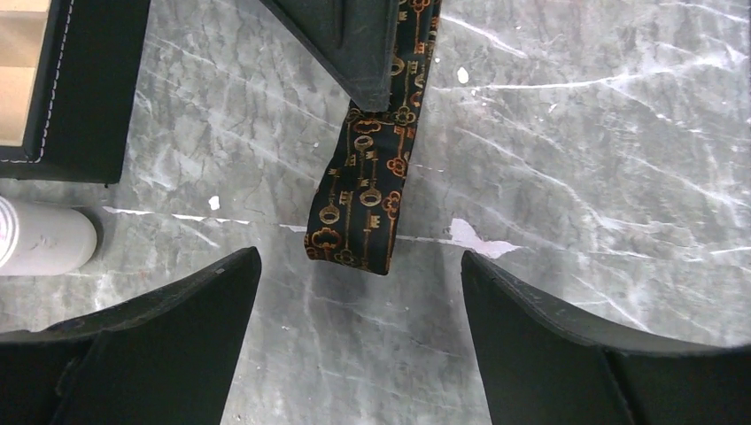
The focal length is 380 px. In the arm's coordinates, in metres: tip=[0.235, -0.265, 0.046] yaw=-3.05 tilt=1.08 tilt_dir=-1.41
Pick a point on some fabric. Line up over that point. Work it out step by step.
Fabric: at (351, 236)
Spot straight below the gripper: (361, 260)
Gap right in the image ≈ -0.003 m
Gap up in the image ≈ 0.008 m
Image right, in the arm's axes = (cos(yaw), sin(yaw)) = (cos(-3.05), sin(-3.05)) = (-0.996, -0.091)
Image up, in the arm's axes = (-sin(yaw), cos(yaw)) = (0.091, -0.996)
Move = gap right · image right + gap up · image up = -0.003 · (-0.996, -0.091) + 0.008 · (0.091, -0.996) = (0.004, -0.008) m
New position = tip + move = (0.235, -0.265) + (0.004, -0.008) = (0.239, -0.273) m
Distance to move = √(0.004² + (-0.008)²) = 0.009 m
Lined up before moving (within 0.02 m)? 0.009 < 0.02, so yes
